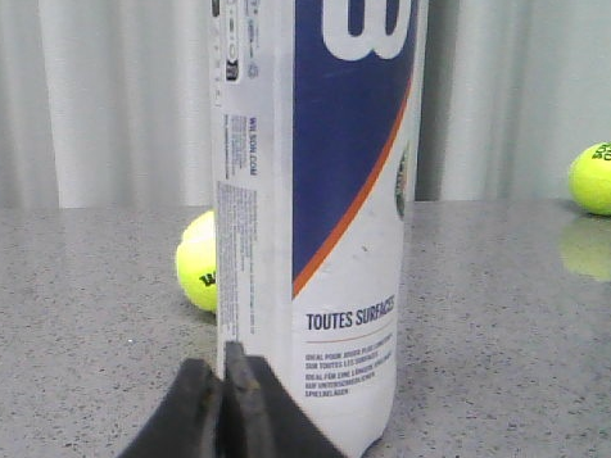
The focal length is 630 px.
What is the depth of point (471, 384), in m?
0.314
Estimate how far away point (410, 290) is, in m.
0.430
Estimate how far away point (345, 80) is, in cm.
19.8
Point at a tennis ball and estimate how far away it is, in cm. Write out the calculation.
Location: (600, 171)
Edges: (599, 144), (599, 214)
Size in the image = 214 - 144 = 70 px
Real size ~ 6.3 cm
Depth = focal length * real size / size in the image = 630 * 6.3 / 70 = 56.7 cm
